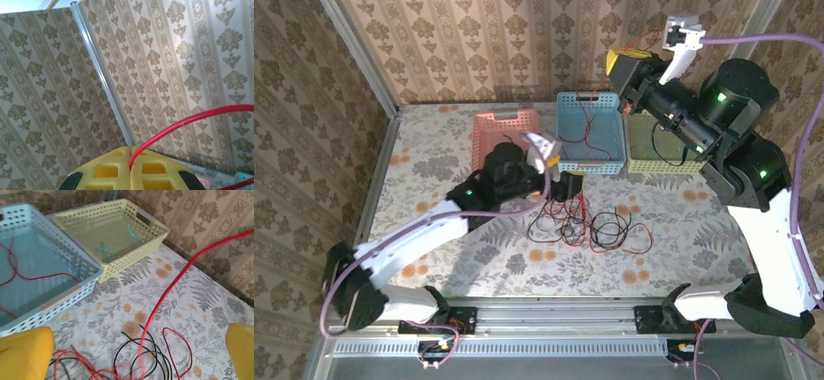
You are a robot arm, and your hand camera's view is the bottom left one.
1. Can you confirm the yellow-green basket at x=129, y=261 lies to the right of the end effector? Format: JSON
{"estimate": false}
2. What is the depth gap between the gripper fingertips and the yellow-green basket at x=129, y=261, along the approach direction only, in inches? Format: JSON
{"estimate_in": 15.5}
